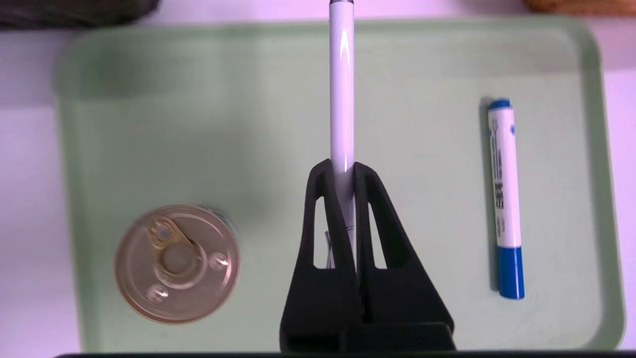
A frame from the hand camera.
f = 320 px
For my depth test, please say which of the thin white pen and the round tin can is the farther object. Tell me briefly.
The round tin can is the more distant one.
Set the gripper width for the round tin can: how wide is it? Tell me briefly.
I'd estimate 7 cm.
